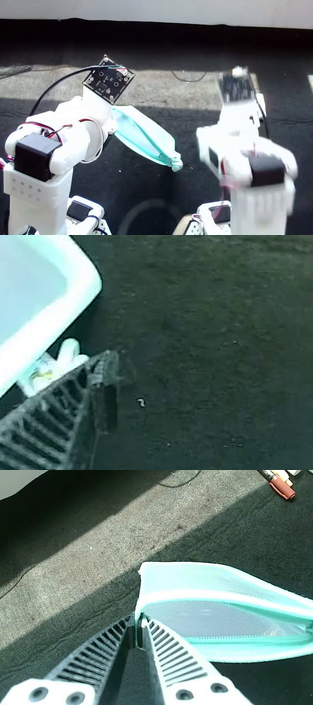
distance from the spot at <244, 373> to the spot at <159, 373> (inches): 2.0
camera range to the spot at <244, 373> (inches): 11.8
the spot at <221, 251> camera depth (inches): 12.0
